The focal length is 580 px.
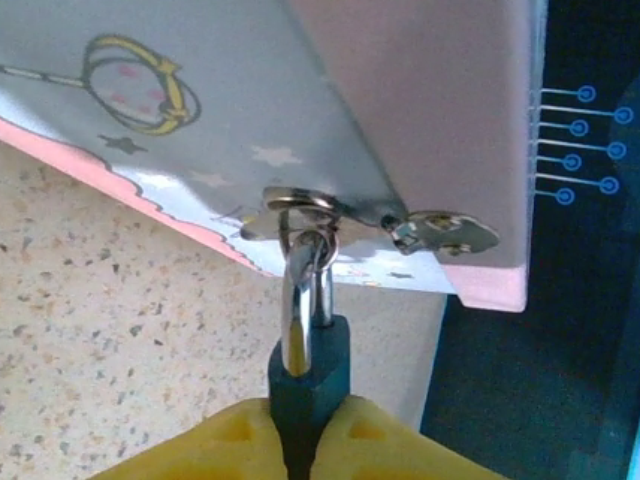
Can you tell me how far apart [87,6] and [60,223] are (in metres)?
0.079

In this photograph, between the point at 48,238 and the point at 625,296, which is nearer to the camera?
the point at 48,238

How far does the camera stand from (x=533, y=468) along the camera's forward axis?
2.060 feet

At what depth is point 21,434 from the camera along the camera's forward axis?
125mm

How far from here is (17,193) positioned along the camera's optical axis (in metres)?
0.111

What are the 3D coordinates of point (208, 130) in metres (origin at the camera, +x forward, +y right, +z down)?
(0.076, -0.015, -0.014)

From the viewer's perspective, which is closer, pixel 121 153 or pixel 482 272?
pixel 121 153

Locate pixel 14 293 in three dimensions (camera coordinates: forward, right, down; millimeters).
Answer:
(115, -62, 11)

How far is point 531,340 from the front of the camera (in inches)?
24.98

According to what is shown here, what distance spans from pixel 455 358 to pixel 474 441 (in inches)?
3.61

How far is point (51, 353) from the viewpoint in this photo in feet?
0.419

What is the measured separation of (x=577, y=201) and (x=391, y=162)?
0.609 m

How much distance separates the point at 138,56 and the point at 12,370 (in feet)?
0.287

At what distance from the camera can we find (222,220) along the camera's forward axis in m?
0.120

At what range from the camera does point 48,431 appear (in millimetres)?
132

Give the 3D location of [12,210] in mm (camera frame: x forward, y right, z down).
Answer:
(110, -60, -6)

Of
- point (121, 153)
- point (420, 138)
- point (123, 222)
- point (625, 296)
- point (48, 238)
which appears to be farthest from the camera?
point (625, 296)

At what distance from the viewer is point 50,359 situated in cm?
12.8

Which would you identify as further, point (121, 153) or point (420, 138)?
point (121, 153)

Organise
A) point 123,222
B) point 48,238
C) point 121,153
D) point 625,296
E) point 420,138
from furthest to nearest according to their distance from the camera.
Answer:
point 625,296, point 123,222, point 48,238, point 121,153, point 420,138

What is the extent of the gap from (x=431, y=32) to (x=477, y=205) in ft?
0.131

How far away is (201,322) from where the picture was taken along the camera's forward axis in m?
0.183

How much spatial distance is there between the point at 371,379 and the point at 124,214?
0.925 feet
